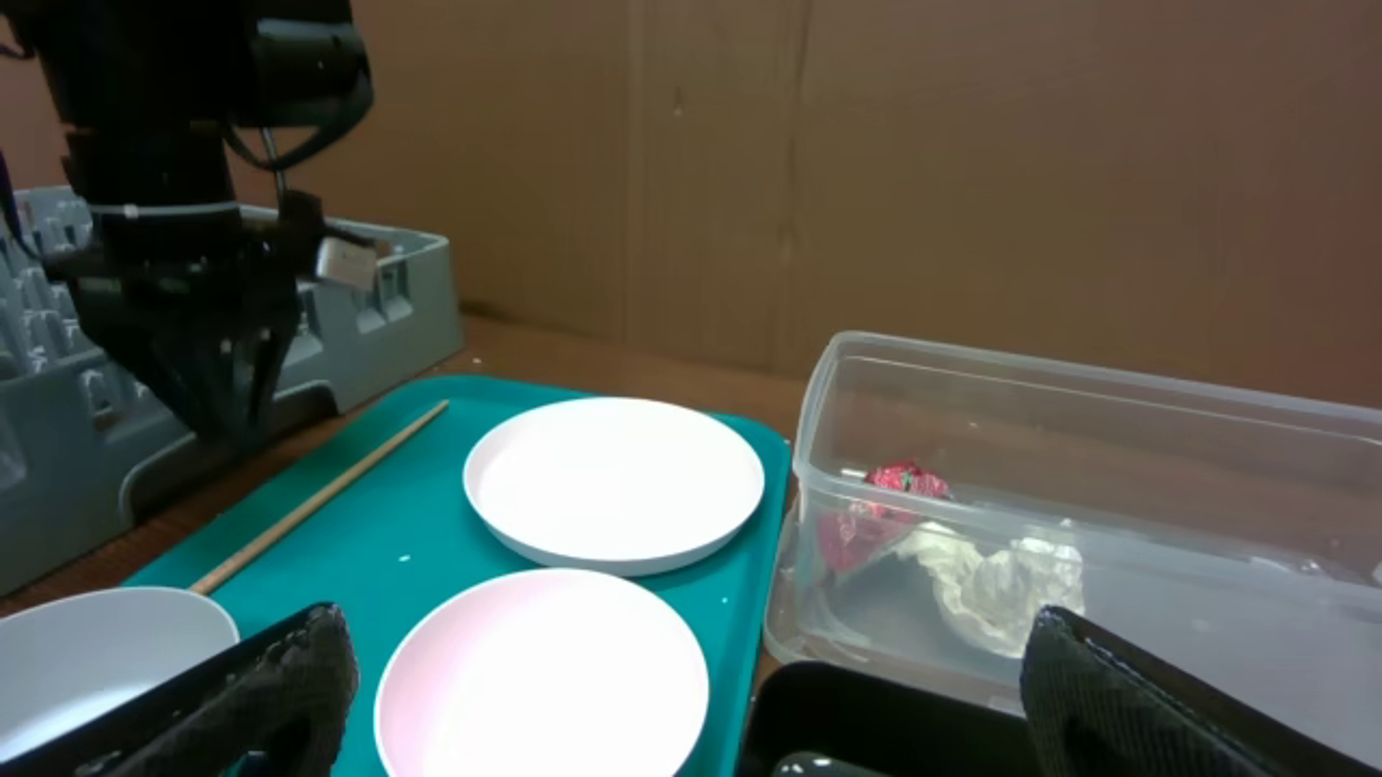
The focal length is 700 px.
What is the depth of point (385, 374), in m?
0.59
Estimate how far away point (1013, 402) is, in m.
0.42
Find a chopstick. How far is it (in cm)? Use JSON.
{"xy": [275, 532], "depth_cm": 39.3}
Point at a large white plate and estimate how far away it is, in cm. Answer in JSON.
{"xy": [612, 482], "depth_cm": 45.3}
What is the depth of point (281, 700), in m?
0.08
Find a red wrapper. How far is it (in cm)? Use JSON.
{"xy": [856, 532], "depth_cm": 30.5}
